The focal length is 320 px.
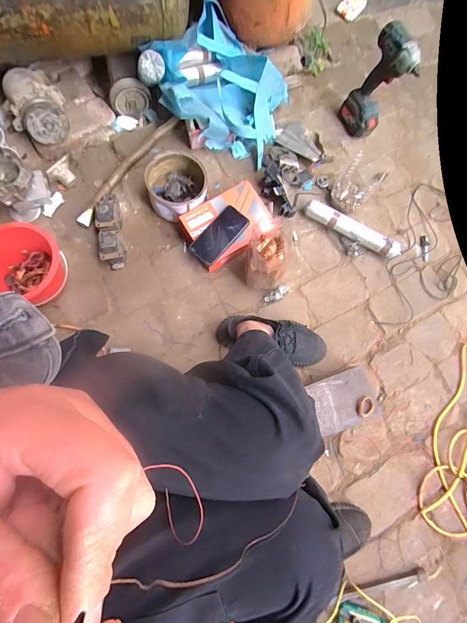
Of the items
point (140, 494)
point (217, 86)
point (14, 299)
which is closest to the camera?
point (140, 494)

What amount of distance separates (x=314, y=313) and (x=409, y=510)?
49.8 cm

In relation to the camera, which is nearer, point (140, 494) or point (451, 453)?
point (140, 494)

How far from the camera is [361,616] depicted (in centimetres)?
65.2

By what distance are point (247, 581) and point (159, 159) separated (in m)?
0.842

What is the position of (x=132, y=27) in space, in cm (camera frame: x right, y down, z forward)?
(-23.4, -65.9, 73.6)

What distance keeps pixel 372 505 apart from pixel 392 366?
32.6 centimetres

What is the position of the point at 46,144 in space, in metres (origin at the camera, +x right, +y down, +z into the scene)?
(-0.490, -0.435, 0.827)

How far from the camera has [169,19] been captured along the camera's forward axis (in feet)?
2.474

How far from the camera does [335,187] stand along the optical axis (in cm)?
89.5

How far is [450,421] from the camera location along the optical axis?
0.779 metres

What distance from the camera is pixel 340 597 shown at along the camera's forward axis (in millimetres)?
660

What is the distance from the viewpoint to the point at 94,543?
90 millimetres

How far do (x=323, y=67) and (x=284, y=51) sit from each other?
6.04 inches

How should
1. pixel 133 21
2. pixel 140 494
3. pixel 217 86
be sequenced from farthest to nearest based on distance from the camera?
pixel 217 86 → pixel 133 21 → pixel 140 494

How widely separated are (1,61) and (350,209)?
3.001 feet

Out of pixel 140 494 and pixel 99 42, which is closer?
pixel 140 494

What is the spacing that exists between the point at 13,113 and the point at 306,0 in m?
0.845

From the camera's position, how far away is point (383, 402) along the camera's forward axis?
2.587ft

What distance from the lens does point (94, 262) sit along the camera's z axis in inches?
31.54

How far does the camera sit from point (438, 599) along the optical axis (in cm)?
68.3

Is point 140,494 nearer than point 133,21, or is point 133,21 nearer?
point 140,494

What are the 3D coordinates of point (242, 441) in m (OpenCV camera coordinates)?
(0.009, 0.128, 0.313)
